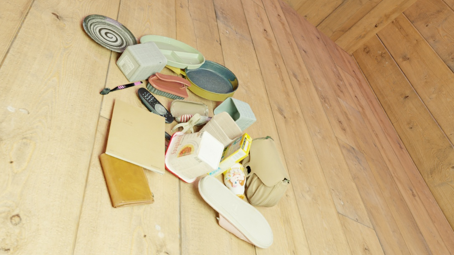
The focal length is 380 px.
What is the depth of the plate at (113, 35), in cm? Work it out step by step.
Opposite edges: (87, 15), (135, 44)
True span across the line of sight ≈ 17.2 cm
Apparent span = √((135 - 87)² + (44 - 15)²) = 56 px
Distance from the camera = focal length · true span / apparent span = 380 · 17.2 / 56 = 116.7 cm
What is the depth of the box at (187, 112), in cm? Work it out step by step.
Opposite edges: (169, 109), (208, 114)
True span across the line of sight ≈ 12.0 cm
Apparent span = √((208 - 169)² + (114 - 109)²) = 39 px
Distance from the camera = focal length · true span / apparent span = 380 · 12.0 / 39 = 116.9 cm
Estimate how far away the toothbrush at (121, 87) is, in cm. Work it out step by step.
Opposite edges: (99, 92), (142, 82)
True span across the line of sight ≈ 12.5 cm
Apparent span = √((142 - 99)² + (92 - 82)²) = 44 px
Distance from the camera = focal length · true span / apparent span = 380 · 12.5 / 44 = 108.0 cm
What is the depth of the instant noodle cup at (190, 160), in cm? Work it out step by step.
Opposite edges: (165, 155), (222, 154)
True span across the line of sight ≈ 14.7 cm
Apparent span = √((222 - 165)² + (155 - 154)²) = 57 px
Distance from the camera = focal length · true span / apparent span = 380 · 14.7 / 57 = 98.0 cm
